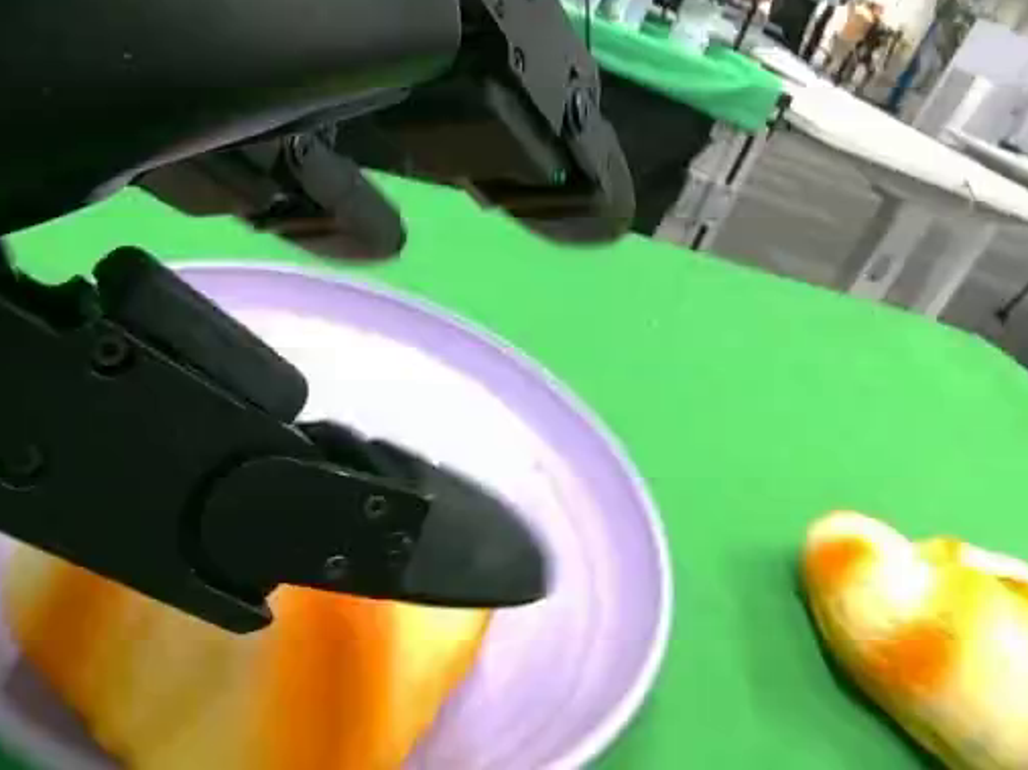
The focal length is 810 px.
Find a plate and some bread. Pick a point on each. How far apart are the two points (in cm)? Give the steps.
Plate: at (395, 368), depth: about 29.5 cm
Bread: at (336, 689), depth: about 15.6 cm
Gap in the image plane: about 4.9 cm
Depth gap = 29.5 - 15.6 = 13.9 cm
Straight-line distance = sqrt(gap in the image plane^2 + depth gap^2) = sqrt(4.9^2 + 13.9^2) = 14.7 cm
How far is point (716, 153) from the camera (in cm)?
100.2
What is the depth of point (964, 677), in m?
0.216
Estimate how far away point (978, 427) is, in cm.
45.6
